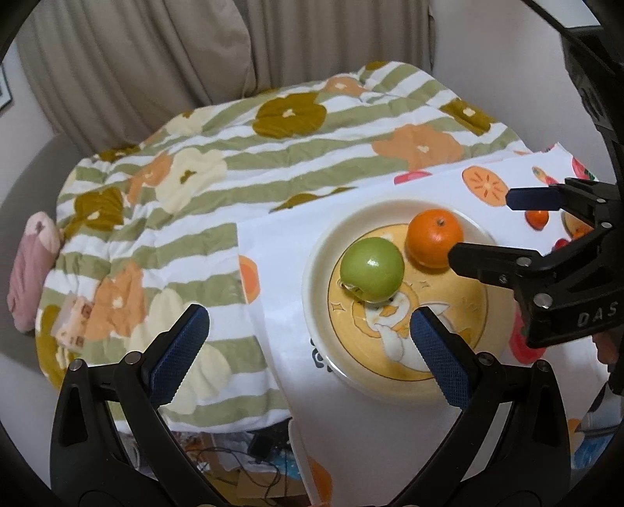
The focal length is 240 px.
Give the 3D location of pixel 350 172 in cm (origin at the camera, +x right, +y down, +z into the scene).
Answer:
(10.0, -16.7, 58.0)

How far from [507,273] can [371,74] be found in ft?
3.774

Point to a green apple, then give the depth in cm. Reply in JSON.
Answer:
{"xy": [371, 269], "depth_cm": 18.0}

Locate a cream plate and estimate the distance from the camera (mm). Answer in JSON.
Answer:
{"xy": [316, 273], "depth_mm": 209}

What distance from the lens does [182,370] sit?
0.077 meters

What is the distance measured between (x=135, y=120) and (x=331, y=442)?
1.428 metres

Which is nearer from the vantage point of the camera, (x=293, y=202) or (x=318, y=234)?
(x=318, y=234)

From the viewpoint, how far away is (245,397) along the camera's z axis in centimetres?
39.5

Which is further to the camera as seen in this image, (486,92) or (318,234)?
(486,92)

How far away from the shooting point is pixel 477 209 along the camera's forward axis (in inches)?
10.04

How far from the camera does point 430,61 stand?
990 mm

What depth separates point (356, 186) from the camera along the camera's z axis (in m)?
0.562

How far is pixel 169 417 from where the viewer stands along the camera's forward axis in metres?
0.354

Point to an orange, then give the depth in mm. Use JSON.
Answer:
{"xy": [434, 238], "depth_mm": 189}

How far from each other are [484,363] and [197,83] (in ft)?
4.015

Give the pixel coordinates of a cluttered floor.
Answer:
(250, 460)

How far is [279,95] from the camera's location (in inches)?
31.58

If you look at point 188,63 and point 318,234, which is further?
point 188,63

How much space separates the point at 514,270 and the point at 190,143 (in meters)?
0.922

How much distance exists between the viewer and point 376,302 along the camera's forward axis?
0.191m

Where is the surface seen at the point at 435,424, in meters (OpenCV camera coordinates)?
(0.105, 0.156, 0.135)
